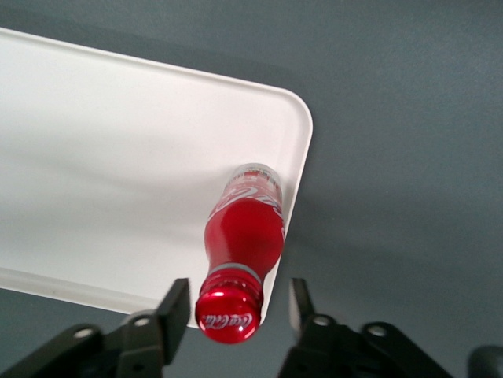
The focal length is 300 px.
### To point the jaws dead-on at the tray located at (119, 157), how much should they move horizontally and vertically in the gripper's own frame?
left 12.5 cm, up 6.5 cm

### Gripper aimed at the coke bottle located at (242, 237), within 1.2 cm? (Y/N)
N

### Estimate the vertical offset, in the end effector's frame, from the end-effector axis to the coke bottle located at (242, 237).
up 2.6 cm

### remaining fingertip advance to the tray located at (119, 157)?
~15.1 cm

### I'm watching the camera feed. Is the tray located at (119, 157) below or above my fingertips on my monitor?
above

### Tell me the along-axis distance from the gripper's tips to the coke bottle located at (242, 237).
~1.2 cm

